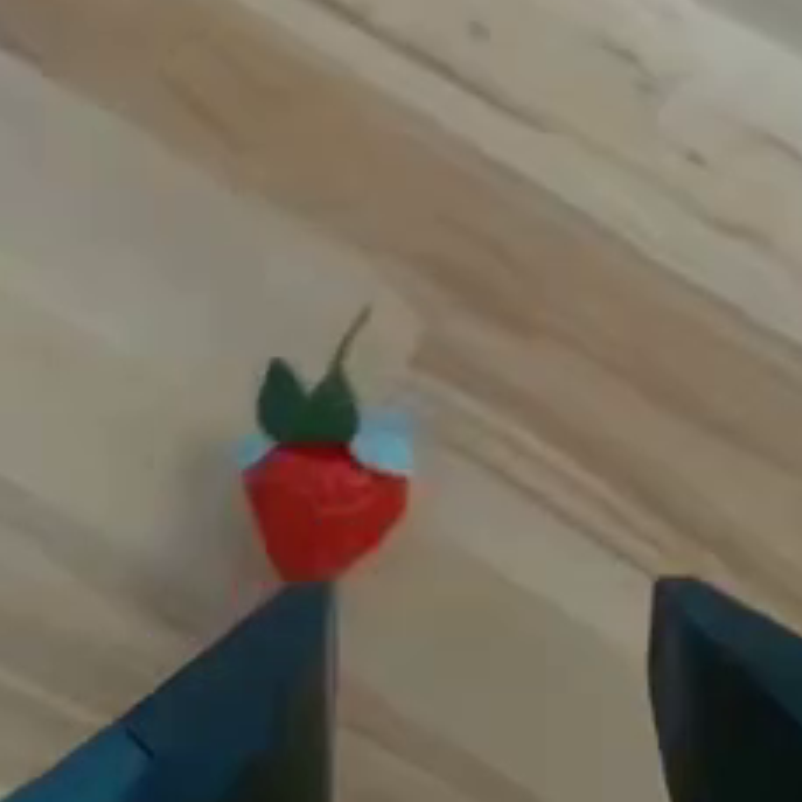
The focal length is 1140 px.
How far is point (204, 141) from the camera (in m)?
0.246
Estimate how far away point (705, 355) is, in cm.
24.8
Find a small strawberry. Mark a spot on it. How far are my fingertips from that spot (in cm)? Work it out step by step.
Where the fingertips would meet: at (510, 628), depth ≈ 10.9 cm
Small strawberry: at (327, 460), depth ≈ 21.2 cm
Forward = object depth - fingertip depth = 21.2 - 10.9 = 10.3 cm
Right of the fingertips ≈ -2.4 cm
Down from the fingertips ≈ -1.4 cm
Straight-line distance = sqrt(forward^2 + right^2 + down^2) = sqrt(10.3^2 + (-2.4)^2 + (-1.4)^2) = 10.7 cm
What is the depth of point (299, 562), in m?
0.220
